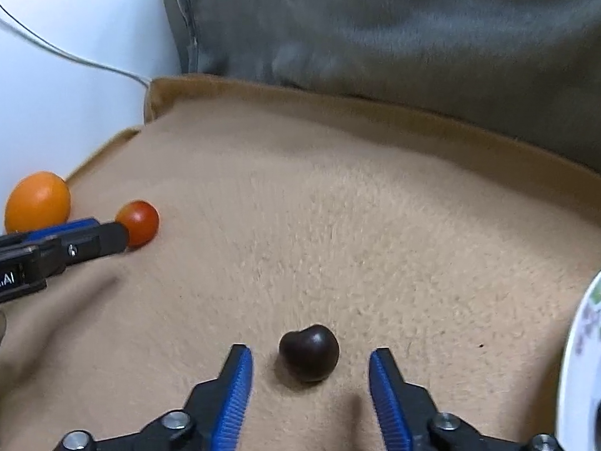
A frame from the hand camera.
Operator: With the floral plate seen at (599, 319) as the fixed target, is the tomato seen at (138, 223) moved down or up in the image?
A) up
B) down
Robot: B
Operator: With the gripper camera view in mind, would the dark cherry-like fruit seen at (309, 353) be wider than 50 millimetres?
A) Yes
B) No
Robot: B
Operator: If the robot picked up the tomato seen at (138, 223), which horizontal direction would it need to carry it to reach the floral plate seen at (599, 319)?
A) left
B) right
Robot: B
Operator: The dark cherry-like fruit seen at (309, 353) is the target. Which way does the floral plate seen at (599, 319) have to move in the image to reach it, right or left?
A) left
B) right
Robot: A
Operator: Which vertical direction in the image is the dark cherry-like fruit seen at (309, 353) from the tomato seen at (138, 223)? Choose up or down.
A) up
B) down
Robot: B
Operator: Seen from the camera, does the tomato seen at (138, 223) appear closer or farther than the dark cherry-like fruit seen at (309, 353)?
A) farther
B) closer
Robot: A
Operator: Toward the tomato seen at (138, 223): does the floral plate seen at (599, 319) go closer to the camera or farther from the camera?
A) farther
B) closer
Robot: A
